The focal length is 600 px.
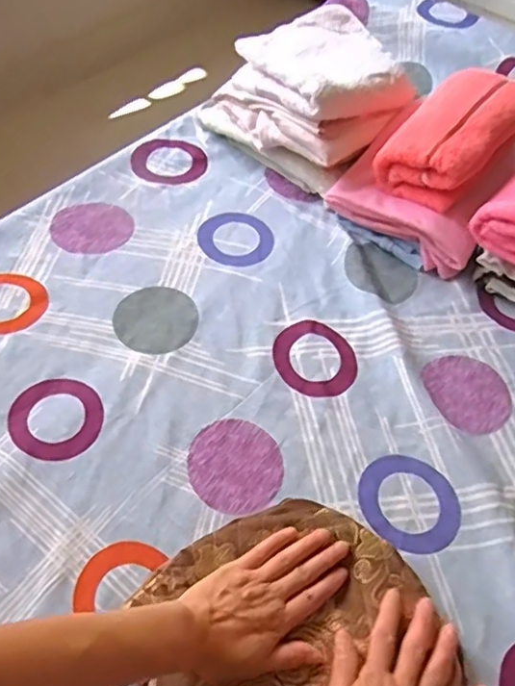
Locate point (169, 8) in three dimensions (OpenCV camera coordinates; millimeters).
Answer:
(-244, -923, 1723)

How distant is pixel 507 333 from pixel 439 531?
0.250 metres

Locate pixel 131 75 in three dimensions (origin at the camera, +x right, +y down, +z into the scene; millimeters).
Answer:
(-358, -753, 1745)

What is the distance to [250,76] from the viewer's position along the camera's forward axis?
0.773 meters

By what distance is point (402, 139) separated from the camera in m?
0.688

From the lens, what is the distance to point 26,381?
60.5 cm

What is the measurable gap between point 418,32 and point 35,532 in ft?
2.952

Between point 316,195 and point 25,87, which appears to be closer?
point 316,195

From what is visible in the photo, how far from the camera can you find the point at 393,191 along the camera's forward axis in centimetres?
71.4

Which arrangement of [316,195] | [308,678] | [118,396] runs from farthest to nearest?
[316,195], [118,396], [308,678]

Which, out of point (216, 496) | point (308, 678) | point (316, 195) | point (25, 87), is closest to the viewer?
point (308, 678)

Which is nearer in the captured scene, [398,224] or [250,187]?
[398,224]

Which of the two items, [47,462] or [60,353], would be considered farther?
[60,353]

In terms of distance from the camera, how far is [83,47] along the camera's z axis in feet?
5.363

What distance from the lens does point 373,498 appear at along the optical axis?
1.791ft

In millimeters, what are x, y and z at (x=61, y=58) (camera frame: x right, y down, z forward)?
(-519, -748, 1627)

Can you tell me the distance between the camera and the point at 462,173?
0.653m

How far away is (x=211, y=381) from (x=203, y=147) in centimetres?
37.9

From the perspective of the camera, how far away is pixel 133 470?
548mm

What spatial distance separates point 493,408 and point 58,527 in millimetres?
435

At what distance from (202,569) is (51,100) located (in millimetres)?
1557

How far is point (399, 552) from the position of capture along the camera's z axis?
50.1 cm

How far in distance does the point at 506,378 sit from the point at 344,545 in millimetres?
265
